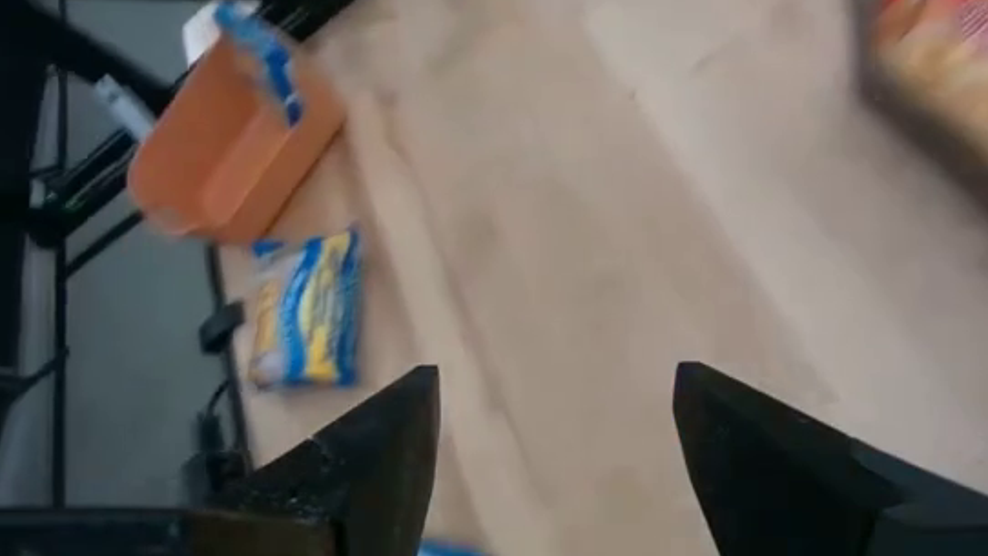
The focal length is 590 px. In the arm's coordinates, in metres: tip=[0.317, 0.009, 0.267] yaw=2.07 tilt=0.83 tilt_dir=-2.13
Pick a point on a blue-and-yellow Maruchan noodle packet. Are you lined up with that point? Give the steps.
Blue-and-yellow Maruchan noodle packet: pixel (307, 303)
Where the gripper would land if it went straight down: (737, 460)
Offset right in the image ≈ -0.314 m
Offset up in the image ≈ 0.129 m
Image right, in the arm's axes = (cos(yaw), sin(yaw)) = (cos(2.07), sin(2.07)) = (-0.479, 0.878)
Image up, in the arm's axes = (-sin(yaw), cos(yaw)) = (-0.878, -0.479)
Move = offset right · image right + offset up · image up = -0.314 · (-0.479, 0.878) + 0.129 · (-0.878, -0.479) = (0.037, -0.337) m
Target = tip + move = (0.317, 0.009) + (0.037, -0.337) = (0.354, -0.328) m
Length of the move = √(0.037² + (-0.337)²) = 0.339 m
Lined up (within 0.02 m)? 0.339 ≥ 0.02, so no
